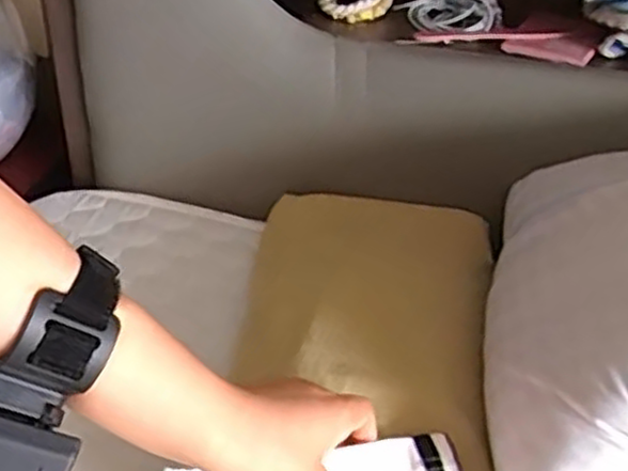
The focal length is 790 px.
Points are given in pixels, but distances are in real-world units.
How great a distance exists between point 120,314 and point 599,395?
245 millimetres

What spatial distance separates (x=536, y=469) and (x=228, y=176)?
35.7 centimetres

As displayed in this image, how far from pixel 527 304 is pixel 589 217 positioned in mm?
77

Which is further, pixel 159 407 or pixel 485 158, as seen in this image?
pixel 485 158

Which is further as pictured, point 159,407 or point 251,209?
point 251,209

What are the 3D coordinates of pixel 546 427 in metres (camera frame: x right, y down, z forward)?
(0.123, 0.102, 0.419)

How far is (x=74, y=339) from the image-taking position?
0.301 meters

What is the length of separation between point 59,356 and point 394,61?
15.96 inches

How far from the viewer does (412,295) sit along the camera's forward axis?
0.578 m

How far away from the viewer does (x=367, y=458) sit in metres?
0.448

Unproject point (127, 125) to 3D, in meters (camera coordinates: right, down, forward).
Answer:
(-0.157, -0.093, 0.660)

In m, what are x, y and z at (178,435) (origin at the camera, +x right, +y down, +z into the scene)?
(-0.058, 0.086, 0.340)

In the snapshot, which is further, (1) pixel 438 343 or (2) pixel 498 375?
(1) pixel 438 343

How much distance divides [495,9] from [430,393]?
34.4 centimetres

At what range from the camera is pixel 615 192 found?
0.511 metres

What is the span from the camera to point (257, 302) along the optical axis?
53.4 centimetres

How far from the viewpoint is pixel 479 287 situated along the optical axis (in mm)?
606

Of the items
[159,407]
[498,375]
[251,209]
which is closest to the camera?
[159,407]

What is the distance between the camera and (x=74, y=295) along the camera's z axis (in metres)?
0.304

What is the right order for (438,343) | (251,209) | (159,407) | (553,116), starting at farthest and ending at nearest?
(251,209) → (553,116) → (438,343) → (159,407)

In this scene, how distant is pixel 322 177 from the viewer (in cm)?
66.5

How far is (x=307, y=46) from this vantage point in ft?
2.004

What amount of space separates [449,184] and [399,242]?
0.069 meters
